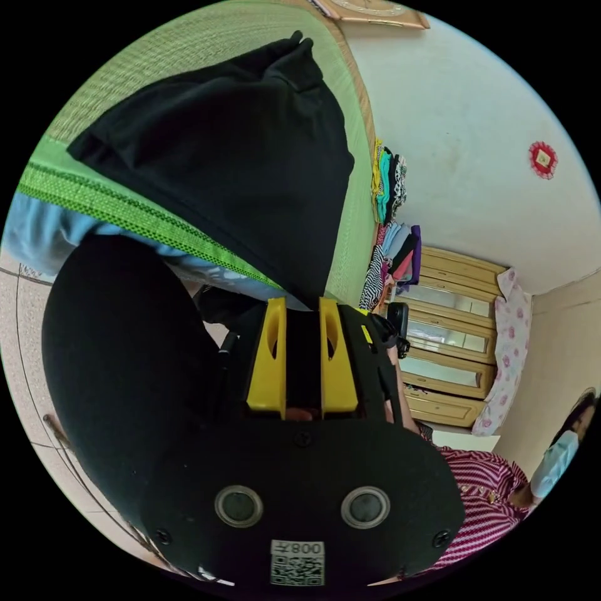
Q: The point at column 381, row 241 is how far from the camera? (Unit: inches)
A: ~55.4 inches.
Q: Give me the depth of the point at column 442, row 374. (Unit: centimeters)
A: ~159.2 centimeters.
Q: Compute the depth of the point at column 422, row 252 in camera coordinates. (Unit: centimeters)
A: ~184.2 centimeters.
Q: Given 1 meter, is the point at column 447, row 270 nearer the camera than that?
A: Nope.
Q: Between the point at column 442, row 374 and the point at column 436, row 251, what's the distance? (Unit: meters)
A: ~1.510 meters.
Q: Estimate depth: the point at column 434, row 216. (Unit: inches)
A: ~51.4 inches.
